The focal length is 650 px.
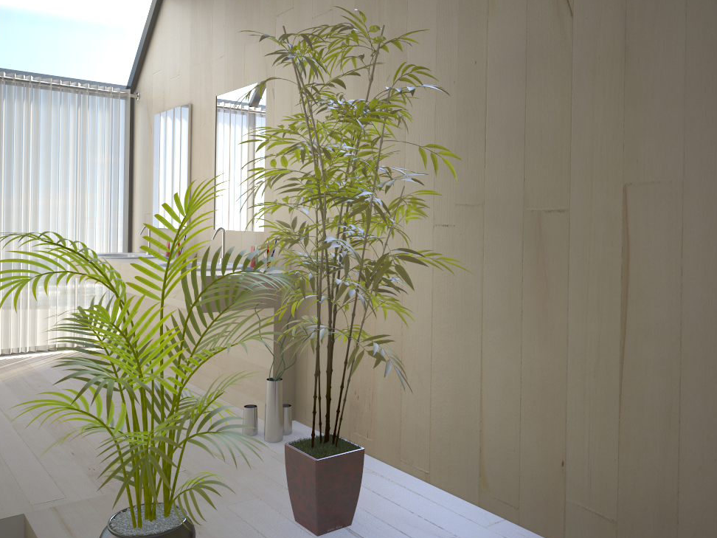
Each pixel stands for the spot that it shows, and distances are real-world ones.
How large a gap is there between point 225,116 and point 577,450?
115 inches

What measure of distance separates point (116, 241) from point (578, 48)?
4.21 m

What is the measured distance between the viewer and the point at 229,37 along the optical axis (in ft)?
13.1

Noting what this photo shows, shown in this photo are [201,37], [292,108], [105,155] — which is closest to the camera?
[292,108]

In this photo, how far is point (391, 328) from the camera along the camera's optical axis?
284 cm

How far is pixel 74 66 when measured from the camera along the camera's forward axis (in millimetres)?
14096

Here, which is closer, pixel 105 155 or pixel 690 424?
pixel 690 424

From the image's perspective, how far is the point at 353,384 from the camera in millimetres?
3065

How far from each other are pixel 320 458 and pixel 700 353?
1188 millimetres

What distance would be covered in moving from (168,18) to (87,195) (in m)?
1.54

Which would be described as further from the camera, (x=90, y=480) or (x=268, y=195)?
(x=268, y=195)

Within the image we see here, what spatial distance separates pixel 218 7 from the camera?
161 inches

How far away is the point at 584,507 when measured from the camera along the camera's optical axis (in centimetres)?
212

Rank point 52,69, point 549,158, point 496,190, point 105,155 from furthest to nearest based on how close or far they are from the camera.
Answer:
point 52,69 > point 105,155 > point 496,190 > point 549,158

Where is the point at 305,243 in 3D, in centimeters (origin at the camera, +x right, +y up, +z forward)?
(-19, 9, 234)

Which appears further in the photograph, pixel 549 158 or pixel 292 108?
pixel 292 108

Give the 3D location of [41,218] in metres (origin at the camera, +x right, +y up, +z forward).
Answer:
(-2.42, 0.38, 4.97)

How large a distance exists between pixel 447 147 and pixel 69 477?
200 centimetres

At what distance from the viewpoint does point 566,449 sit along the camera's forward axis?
2.16 m

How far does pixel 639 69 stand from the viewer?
1897 mm

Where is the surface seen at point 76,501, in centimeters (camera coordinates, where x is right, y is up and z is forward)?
(-103, -85, 246)

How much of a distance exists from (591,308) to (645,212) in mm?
348

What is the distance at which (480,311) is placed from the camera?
243 centimetres
